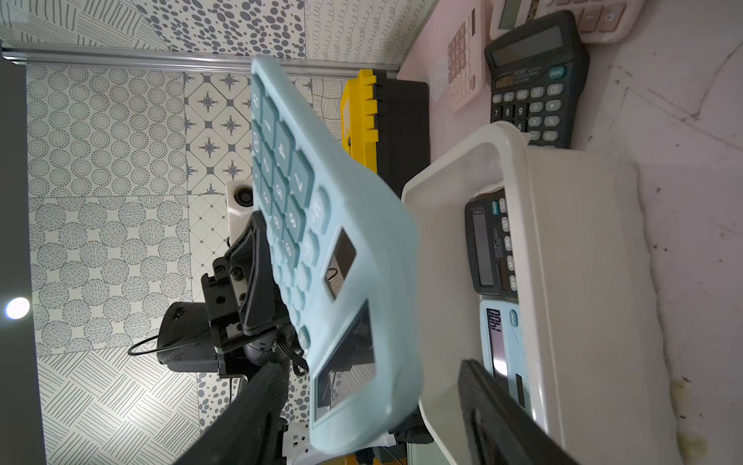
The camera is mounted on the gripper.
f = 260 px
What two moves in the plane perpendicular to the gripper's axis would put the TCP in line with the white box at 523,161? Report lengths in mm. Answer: right: 96 mm, then up: 49 mm
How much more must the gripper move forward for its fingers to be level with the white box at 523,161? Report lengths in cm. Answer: about 10.3 cm
